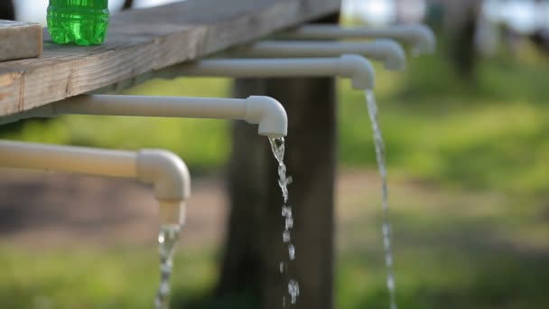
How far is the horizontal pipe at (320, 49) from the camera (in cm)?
232.7
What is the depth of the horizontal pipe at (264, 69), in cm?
212.0
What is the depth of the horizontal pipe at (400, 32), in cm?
249.9
